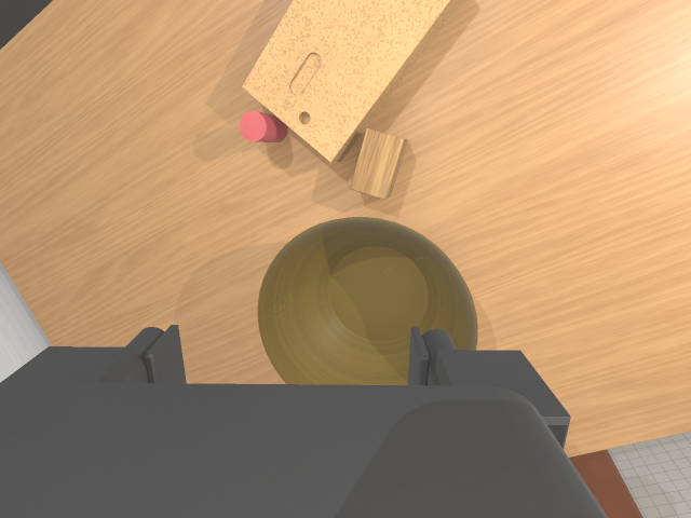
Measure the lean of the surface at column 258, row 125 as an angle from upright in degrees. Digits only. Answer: 90
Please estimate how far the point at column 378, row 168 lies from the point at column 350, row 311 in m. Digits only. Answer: 0.146
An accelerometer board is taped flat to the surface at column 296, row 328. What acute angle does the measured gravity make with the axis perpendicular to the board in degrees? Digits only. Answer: 62
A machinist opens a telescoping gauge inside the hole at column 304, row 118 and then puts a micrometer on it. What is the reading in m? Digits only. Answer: 0.010
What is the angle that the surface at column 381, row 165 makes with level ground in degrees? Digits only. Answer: 0
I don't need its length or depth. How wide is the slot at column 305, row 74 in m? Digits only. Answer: 0.014
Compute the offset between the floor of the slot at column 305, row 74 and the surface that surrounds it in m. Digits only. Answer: 0.003
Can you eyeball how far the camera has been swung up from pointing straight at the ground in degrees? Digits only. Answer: 20
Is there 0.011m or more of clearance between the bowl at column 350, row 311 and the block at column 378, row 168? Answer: yes
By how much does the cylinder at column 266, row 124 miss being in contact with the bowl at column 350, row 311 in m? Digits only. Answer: 0.091
